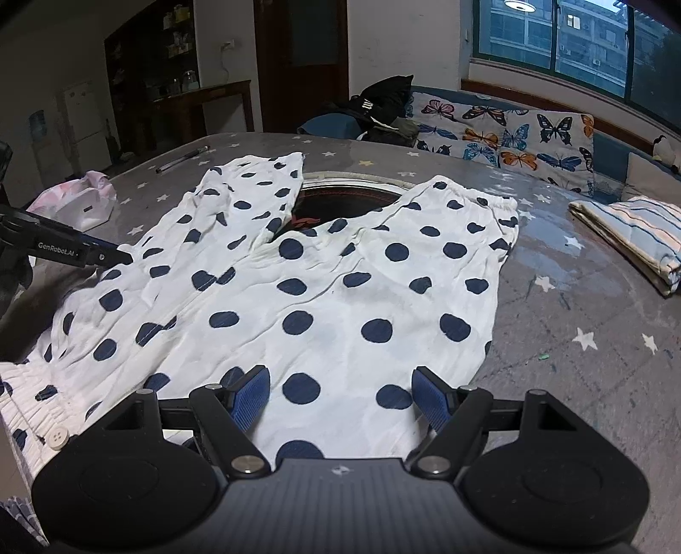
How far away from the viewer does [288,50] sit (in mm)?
2215

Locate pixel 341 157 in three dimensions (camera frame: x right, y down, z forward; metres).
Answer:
(0.002, -0.233, 0.504)

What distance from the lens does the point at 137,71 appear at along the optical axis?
9.336ft

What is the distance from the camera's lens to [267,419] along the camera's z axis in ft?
0.511

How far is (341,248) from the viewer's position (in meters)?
0.279

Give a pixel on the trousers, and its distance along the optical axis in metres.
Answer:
[323,298], 0.233 metres

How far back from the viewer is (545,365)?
18.6 cm

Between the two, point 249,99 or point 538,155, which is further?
point 249,99

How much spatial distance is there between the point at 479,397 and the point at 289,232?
0.242 m

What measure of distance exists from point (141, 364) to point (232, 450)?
0.506ft

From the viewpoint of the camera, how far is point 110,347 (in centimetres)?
17.9

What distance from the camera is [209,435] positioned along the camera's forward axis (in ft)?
0.219

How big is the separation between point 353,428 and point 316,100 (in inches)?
108.98

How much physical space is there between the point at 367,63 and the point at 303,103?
2.528 ft

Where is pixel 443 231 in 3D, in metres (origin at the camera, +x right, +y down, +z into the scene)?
(0.106, -0.066, 0.310)

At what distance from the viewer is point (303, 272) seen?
256 millimetres

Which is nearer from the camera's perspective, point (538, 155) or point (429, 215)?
point (429, 215)

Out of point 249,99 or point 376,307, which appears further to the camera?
point 249,99

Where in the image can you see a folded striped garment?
[639,229]
